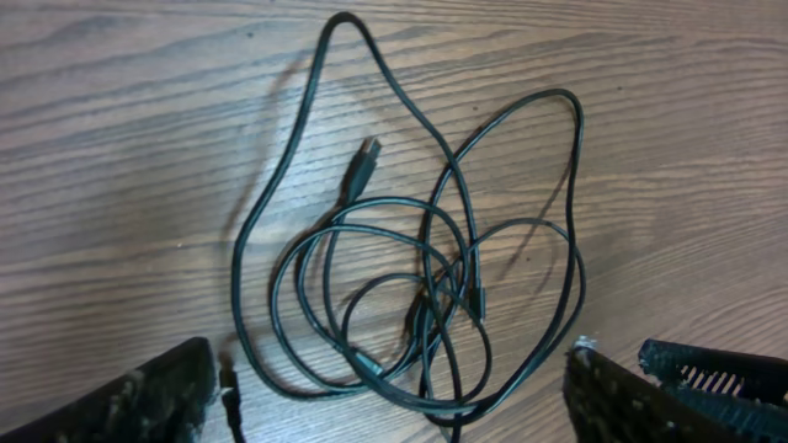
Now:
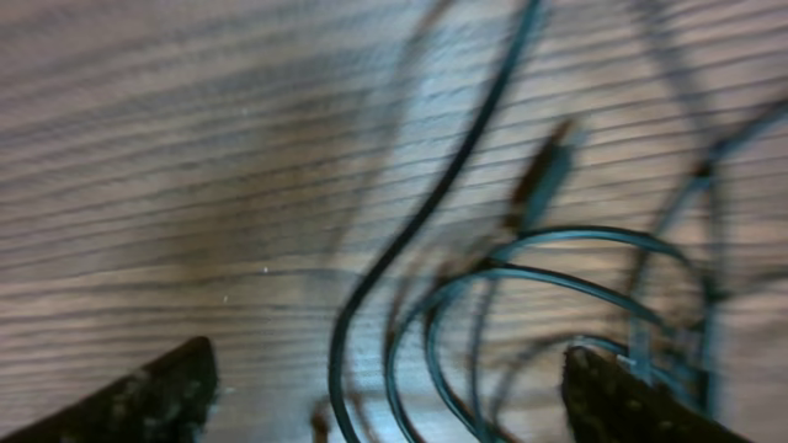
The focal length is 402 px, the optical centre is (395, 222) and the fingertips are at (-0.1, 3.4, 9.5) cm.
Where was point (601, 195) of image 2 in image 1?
[396, 182]
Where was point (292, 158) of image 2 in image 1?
[195, 168]
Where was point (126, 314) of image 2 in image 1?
[68, 287]
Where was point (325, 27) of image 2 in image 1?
[212, 89]
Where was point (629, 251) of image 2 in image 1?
[418, 216]
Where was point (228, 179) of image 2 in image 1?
[149, 184]
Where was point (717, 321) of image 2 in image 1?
[477, 256]
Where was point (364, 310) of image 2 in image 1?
[251, 268]
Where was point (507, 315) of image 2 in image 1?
[348, 264]
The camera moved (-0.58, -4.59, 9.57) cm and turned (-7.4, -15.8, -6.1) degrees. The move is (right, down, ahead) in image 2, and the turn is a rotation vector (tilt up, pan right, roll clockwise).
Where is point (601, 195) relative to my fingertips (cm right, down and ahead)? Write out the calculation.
Same point in image 1: (396, 182)
Lens distortion: small
Corrected for the turn = (396, 182) rotated by (7.4, 15.8, 6.1) degrees = (519, 132)
Disparity in x = 519 - 601 = -82 px
Pixels from centre = 519 - 395 = 124 px
Depth = (focal length * move right - pixels from centre * move ahead) / disparity = (402 * (-0.58) - 124 * 9.57) / (-82) = (-233.16 - 1186.68) / (-82) = -1419.84 / (-82) = 17.3 cm
Right of the camera = (x - centre x) * depth / focal length = (601 - 395) * 17.3 / 402 = 8.9 cm
Down from the camera = (y - centre y) * depth / focal length = (195 - 222) * 17.3 / 402 = -1.2 cm
Offset = (right, down, depth) - fingertips = (8.9, -1.2, 17.3) - (-0.1, 3.4, 9.5) = (9.0, -4.6, 7.8) cm
Between the fingers? no
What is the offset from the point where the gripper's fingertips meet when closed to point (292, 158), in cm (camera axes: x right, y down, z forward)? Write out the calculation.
Same point in image 1: (195, 168)
Lens distortion: small
Corrected for the turn = (195, 168) rotated by (7.4, 15.8, 6.1) degrees = (325, 107)
Disparity in y = 107 - 158 = -51 px
Pixels from centre = 107 - 222 = -115 px
Depth = (focal length * move down - pixels from centre * move ahead) / disparity = (402 * (-4.59) - (-115) * 9.57) / (-51) = (-1845.18 - (-1100.55)) / (-51) = -744.63 / (-51) = 14.6 cm
Right of the camera = (x - centre x) * depth / focal length = (292 - 395) * 14.6 / 402 = -3.7 cm
Down from the camera = (y - centre y) * depth / focal length = (158 - 222) * 14.6 / 402 = -2.3 cm
Offset = (right, down, depth) - fingertips = (-3.7, -2.3, 14.6) - (-0.1, 3.4, 9.5) = (-3.6, -5.7, 5.1) cm
Between the fingers? no
